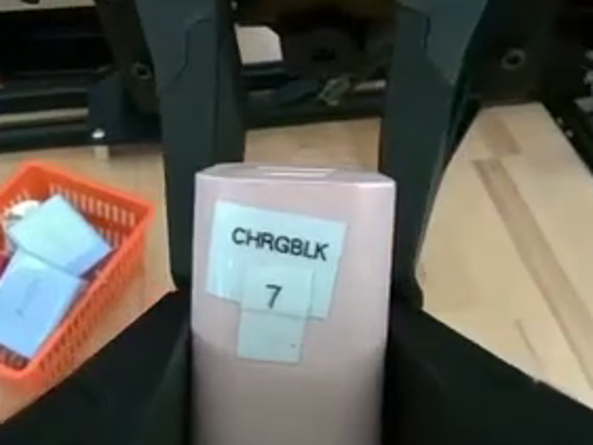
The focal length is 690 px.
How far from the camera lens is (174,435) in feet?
0.27

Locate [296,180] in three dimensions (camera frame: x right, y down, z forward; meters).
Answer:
(0.000, -0.005, 0.085)

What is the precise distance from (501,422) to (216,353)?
0.04 meters

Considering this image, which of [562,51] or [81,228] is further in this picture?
[81,228]

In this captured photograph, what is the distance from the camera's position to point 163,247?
1.695 feet

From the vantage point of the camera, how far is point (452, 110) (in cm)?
12.0

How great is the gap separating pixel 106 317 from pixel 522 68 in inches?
14.75

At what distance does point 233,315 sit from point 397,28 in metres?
0.06

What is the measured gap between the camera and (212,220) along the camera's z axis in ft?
0.28

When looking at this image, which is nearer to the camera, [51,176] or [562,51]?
[562,51]

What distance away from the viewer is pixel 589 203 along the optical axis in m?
0.58

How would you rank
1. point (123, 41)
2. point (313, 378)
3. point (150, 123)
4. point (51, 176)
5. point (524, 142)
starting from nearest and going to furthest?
point (313, 378) < point (123, 41) < point (51, 176) < point (150, 123) < point (524, 142)

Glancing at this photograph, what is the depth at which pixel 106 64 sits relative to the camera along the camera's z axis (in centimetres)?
17.8

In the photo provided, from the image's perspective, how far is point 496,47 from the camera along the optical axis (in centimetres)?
14.9

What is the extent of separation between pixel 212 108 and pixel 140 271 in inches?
15.45

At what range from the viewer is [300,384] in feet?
0.28

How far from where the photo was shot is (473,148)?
2.017 feet

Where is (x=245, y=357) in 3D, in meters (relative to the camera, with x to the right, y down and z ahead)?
(-0.007, 0.017, 0.086)

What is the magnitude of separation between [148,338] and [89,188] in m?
0.42

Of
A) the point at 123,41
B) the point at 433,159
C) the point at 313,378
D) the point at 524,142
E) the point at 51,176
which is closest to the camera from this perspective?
the point at 313,378

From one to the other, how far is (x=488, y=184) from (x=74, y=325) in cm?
35.3

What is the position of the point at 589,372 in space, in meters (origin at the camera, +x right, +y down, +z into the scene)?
(0.188, 0.097, 0.471)
